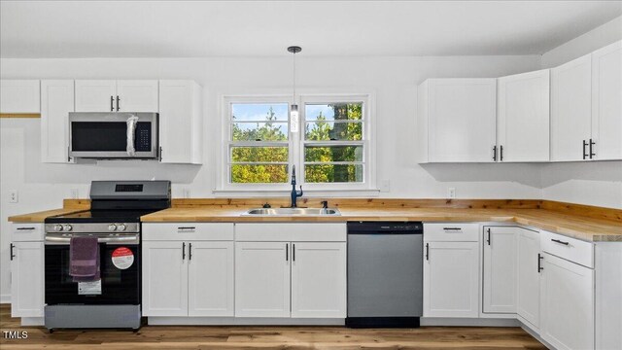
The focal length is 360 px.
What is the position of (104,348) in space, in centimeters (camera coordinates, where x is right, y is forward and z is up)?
(-149, 263, -125)

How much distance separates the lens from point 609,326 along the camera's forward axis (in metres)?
2.10

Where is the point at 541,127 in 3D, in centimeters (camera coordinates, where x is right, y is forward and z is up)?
(190, 299, 39)

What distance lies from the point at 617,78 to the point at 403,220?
1661mm

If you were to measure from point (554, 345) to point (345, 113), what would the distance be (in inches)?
98.9

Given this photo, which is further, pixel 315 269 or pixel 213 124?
pixel 213 124

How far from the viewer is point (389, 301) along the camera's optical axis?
2898 millimetres

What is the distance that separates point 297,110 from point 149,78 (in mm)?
1520

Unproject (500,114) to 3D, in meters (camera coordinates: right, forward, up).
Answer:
(1.65, 3.18, 0.53)

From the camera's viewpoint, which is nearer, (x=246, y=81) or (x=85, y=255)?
(x=85, y=255)

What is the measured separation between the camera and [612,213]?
2688 mm

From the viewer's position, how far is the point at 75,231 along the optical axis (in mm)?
2812

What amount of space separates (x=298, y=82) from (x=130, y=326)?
256 cm

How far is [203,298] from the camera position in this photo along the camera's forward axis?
2.91 meters

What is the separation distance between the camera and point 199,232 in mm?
2906

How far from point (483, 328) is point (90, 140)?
3688 mm

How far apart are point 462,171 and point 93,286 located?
11.0 ft

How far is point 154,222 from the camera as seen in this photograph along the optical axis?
9.49 feet

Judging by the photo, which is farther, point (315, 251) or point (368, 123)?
point (368, 123)

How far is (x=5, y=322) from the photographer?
3074mm

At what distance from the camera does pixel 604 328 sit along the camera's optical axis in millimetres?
2104
